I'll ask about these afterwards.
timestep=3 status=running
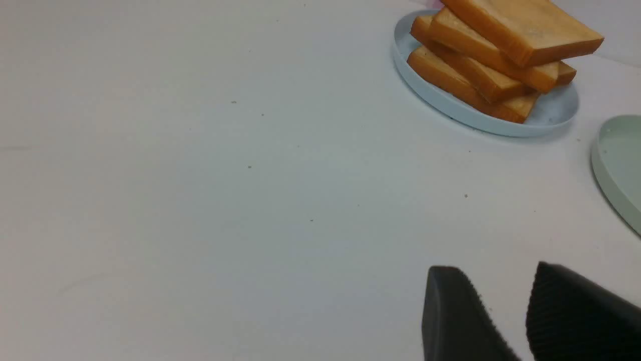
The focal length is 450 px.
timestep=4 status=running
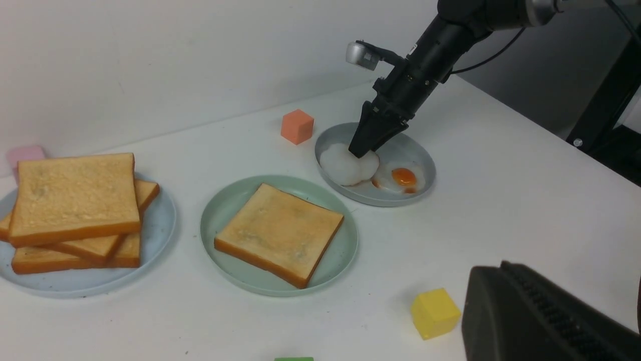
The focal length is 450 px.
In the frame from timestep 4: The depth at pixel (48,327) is 42.5 centimetres.
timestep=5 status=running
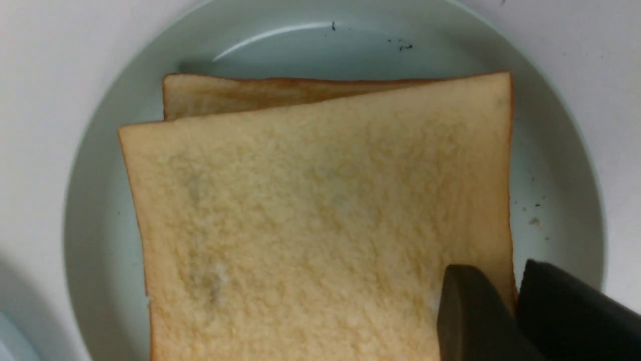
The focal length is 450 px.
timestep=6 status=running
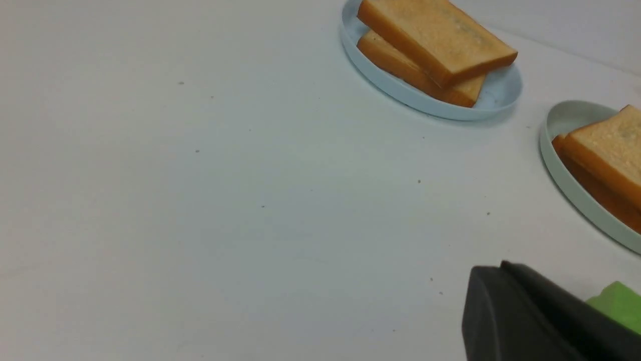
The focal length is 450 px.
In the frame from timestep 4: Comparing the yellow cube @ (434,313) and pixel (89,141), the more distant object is pixel (89,141).
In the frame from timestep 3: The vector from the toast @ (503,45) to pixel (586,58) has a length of 29.1 centimetres.
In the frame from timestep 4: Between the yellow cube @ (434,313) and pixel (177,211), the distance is 32.9 centimetres.
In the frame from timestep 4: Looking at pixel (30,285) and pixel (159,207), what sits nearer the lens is pixel (30,285).
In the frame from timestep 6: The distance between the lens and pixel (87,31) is 33.4 centimetres.
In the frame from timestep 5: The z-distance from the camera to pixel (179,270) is 13.8 centimetres.
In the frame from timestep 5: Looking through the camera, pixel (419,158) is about 12.8 centimetres away.
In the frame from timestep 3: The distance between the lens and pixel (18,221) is 23.2 centimetres.
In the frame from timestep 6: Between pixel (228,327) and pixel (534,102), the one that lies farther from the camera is pixel (534,102).
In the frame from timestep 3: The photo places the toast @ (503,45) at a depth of 36.3 centimetres.
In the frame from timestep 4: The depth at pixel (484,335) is 9.9 centimetres.
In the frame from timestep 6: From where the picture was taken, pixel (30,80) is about 28.4 centimetres away.
